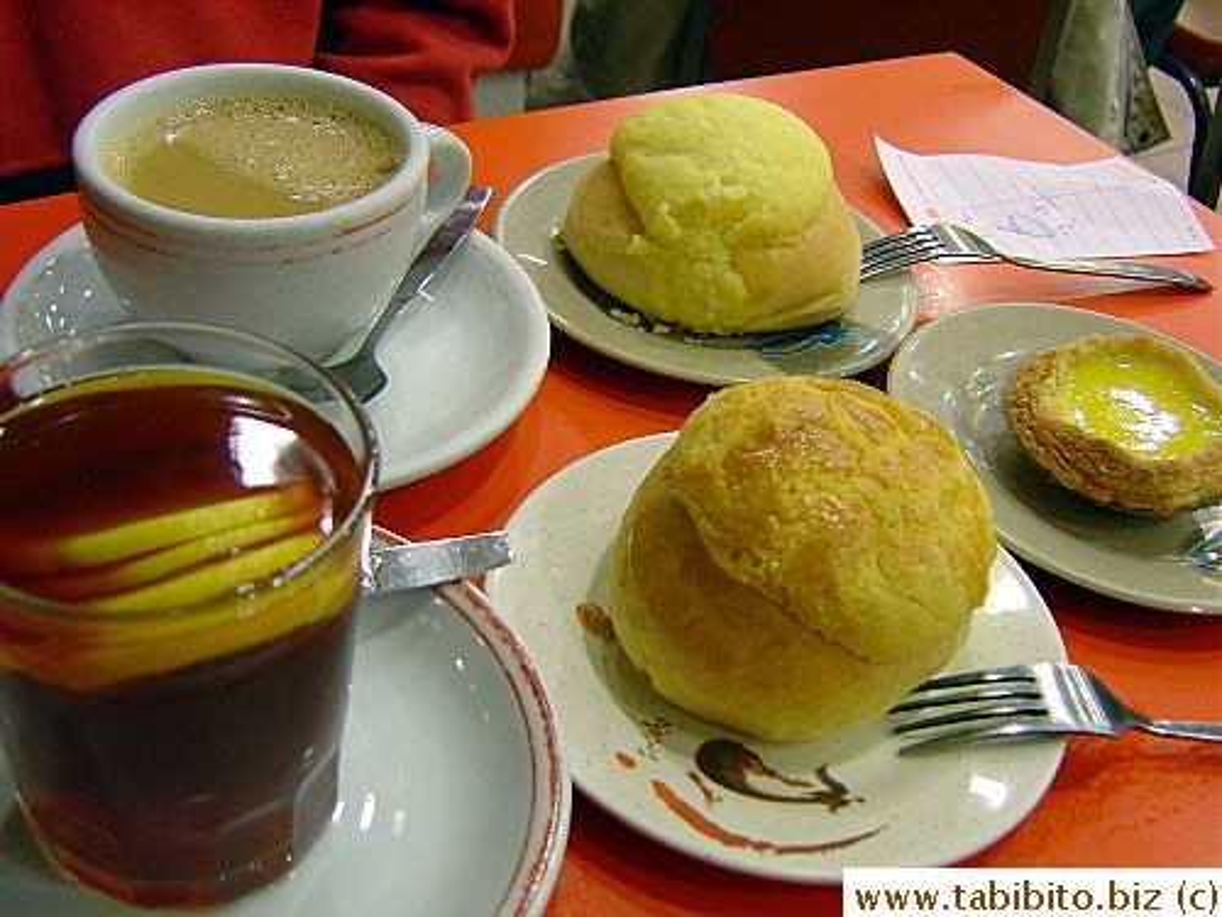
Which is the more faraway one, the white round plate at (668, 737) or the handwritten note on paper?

handwritten note on paper

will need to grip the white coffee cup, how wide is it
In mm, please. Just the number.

102

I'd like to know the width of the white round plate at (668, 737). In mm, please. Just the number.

150

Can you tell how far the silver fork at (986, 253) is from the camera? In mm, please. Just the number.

637

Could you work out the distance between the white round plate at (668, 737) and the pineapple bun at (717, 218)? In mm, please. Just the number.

203

